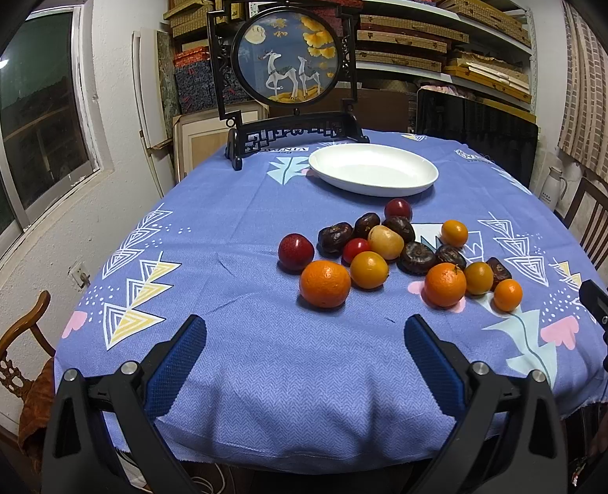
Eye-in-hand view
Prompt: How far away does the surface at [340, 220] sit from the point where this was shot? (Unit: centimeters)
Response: around 33.9 centimeters

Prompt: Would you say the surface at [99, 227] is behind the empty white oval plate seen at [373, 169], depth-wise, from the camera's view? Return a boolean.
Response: true

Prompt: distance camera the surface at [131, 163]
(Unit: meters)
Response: around 1.076 meters

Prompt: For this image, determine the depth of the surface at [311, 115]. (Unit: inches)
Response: around 23.9 inches

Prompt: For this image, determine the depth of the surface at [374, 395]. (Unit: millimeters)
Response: around 138 millimeters

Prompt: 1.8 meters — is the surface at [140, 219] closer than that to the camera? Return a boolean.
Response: true

